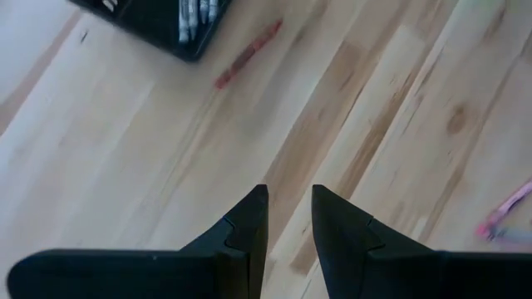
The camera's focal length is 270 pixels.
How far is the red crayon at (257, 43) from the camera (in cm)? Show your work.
Actual size ≈ 9.5 cm
Edges: (216, 86), (282, 19)
Size in the image = sqrt((282 - 216)^2 + (86 - 19)^2) = 94 px
Depth = focal length * actual size / size in the image = 270 * 9.5 / 94 = 27.3 cm
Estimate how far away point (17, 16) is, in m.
0.24
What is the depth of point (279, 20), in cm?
26.9
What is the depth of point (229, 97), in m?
0.26
